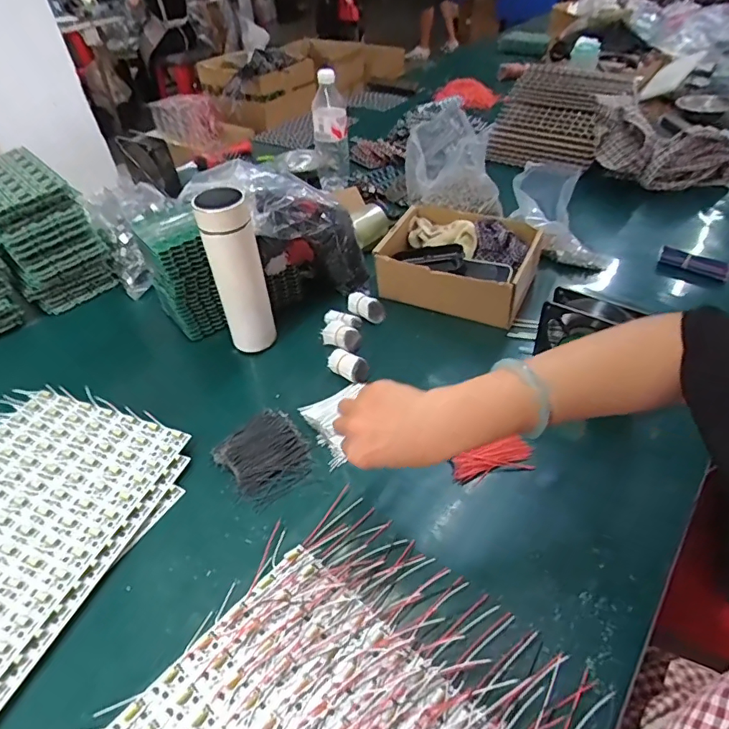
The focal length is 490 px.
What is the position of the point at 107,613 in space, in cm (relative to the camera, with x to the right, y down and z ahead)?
(-23.9, 23.3, 46.1)

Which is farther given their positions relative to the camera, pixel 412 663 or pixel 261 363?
pixel 261 363

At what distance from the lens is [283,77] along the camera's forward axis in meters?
2.28

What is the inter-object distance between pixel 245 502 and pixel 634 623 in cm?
39.2

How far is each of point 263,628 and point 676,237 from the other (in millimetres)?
1060

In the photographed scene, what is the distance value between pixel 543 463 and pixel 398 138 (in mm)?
984

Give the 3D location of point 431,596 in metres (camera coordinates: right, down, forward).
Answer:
(0.063, 0.217, 0.463)

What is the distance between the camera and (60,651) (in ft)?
1.44

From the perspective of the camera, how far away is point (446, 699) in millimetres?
399

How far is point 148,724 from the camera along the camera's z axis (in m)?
0.40

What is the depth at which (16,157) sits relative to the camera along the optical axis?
31.37 inches

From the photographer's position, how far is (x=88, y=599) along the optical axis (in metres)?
0.47

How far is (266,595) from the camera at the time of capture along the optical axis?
0.47 metres

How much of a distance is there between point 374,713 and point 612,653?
20.6 cm

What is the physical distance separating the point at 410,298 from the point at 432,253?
79mm

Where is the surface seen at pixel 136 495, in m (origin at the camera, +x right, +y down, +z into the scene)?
(-0.249, 0.143, 0.540)

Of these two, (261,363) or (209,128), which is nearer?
(261,363)

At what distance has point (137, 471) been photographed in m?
0.56

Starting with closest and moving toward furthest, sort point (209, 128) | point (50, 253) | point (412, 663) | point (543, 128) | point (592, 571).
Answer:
point (412, 663)
point (592, 571)
point (50, 253)
point (543, 128)
point (209, 128)

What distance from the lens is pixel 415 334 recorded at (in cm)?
75.1

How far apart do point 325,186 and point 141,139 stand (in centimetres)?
38.9

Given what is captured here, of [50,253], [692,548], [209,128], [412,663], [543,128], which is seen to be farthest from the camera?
[209,128]

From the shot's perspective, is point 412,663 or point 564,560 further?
point 564,560
